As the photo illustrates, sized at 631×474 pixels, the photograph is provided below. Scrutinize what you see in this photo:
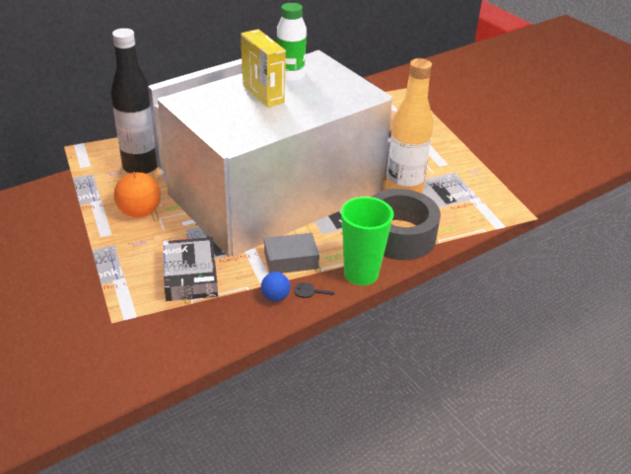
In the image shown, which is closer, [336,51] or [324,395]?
[336,51]

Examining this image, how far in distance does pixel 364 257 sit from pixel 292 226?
0.529 feet

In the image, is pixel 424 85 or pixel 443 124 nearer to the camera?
pixel 424 85

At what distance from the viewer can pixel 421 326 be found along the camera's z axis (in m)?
2.262

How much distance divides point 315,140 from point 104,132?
2.199 ft

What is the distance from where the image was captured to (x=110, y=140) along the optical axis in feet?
4.321

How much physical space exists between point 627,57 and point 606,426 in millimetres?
959

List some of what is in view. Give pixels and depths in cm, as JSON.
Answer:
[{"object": "bottle", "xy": [411, 132], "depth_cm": 111.5}]

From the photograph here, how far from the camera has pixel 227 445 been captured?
1918 mm

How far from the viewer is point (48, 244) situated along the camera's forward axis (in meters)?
1.102

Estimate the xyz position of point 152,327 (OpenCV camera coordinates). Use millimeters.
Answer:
(-210, 116, 984)

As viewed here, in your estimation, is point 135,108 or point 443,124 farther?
point 443,124

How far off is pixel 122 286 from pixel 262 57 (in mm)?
367

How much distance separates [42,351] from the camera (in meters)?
0.947

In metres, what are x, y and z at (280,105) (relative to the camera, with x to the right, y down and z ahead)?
(-0.050, -0.189, 1.096)

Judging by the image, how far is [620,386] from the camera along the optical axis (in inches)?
83.15

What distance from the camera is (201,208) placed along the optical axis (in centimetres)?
111.1

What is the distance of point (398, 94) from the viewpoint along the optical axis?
147.9 centimetres
